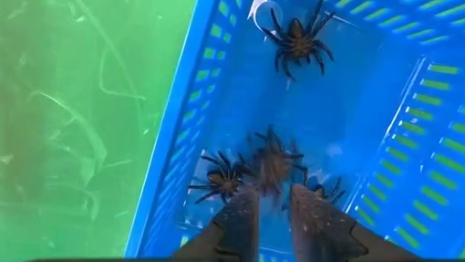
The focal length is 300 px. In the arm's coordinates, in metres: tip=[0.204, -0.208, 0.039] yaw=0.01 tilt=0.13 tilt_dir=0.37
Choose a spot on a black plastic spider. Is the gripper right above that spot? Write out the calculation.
Black plastic spider: pixel (271, 161)
Where the gripper would land: (259, 161)
Error right in the image: about 0.006 m
Error up in the image: about 0.000 m
Image right, in the arm's axes = (cos(yaw), sin(yaw)) = (cos(0.01), sin(0.01)) = (1.000, 0.010)
Image up, in the arm's axes = (-sin(yaw), cos(yaw)) = (-0.010, 1.000)
Move = error right * image right + error up * image up = 0.006 * (1.000, 0.010) + 0.000 * (-0.010, 1.000) = (0.006, 0.000) m
New position = tip + move = (0.204, -0.208) + (0.006, 0.000) = (0.210, -0.208) m
Distance to move = sqrt(0.006^2 + 0.000^2) = 0.006 m
Lined up (within 0.02 m)? 0.006 < 0.02, so yes
